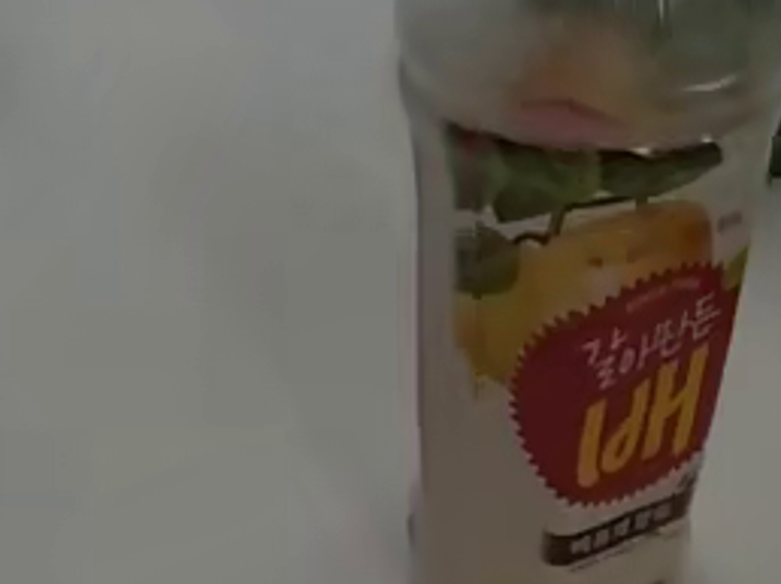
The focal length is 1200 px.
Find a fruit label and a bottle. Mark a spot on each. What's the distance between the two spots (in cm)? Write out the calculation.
Fruit label: at (570, 355), depth ~ 21.0 cm
Bottle: at (597, 68), depth ~ 17.6 cm
Offset in the image plane ~ 4.0 cm
Depth offset = 21.0 - 17.6 = 3.4 cm
Distance = sqrt(offset in the image plane**2 + depth offset**2) = sqrt(4.0**2 + 3.4**2) = 5.2 cm
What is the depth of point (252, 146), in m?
0.45
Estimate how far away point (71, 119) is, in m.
0.46
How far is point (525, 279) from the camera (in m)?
0.20
